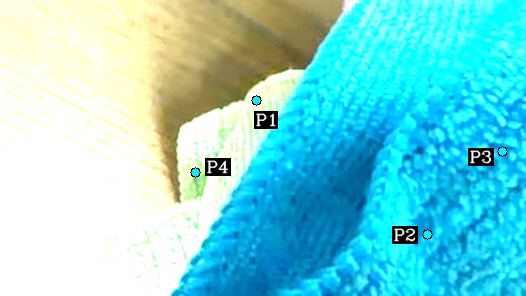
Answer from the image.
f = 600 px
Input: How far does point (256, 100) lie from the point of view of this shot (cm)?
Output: approximately 16.7 cm
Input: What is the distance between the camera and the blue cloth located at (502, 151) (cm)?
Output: approximately 10.6 cm
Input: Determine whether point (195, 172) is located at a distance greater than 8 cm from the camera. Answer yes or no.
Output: yes
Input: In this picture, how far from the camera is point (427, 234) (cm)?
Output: approximately 10.4 cm
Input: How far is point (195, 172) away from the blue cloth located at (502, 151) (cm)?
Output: approximately 8.9 cm
